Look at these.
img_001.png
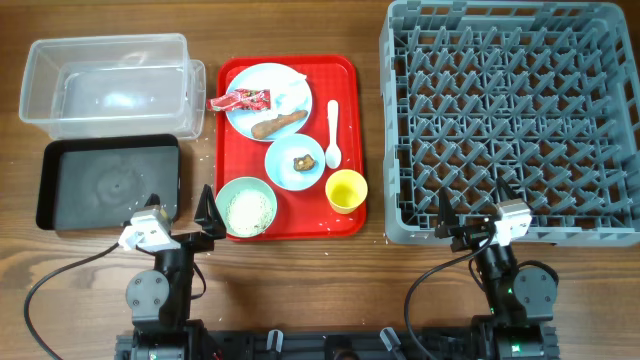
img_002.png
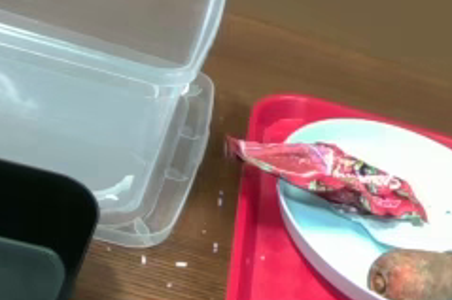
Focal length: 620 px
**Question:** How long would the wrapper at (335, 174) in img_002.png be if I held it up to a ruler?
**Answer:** I'd say 11.1 cm.

